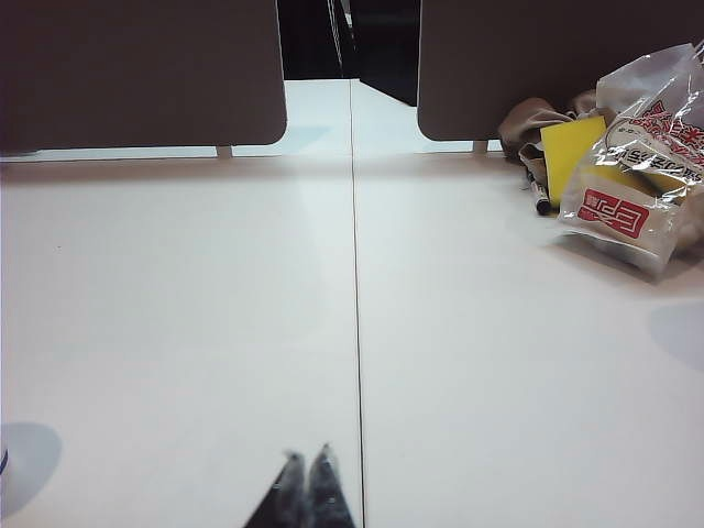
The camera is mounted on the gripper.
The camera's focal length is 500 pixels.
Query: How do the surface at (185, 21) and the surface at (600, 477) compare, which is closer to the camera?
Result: the surface at (600, 477)
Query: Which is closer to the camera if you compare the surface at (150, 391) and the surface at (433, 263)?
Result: the surface at (150, 391)
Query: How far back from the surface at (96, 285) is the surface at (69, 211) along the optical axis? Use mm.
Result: 151mm
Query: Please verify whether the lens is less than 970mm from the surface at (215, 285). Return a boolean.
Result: true
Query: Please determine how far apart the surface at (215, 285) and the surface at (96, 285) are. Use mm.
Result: 108mm
